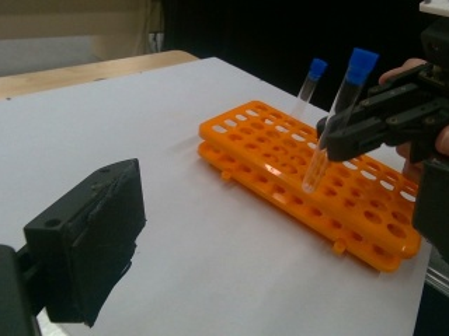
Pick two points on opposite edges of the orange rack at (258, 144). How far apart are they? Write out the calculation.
Real span: about 24.1 cm
Edge pixels: (199, 126), (420, 240)
Span in pixels = sqrt((420 - 199)^2 + (240 - 126)^2) = 249 px
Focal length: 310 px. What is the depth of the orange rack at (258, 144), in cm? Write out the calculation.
Depth = focal length * real span / span in pixels = 310 * 24.1 / 249 = 30.0 cm
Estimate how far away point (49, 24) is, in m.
1.413
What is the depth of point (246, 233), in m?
0.293
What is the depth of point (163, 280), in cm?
23.6
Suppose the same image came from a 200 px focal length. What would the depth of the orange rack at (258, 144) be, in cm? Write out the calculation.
Depth = focal length * real span / span in pixels = 200 * 24.1 / 249 = 19.4 cm
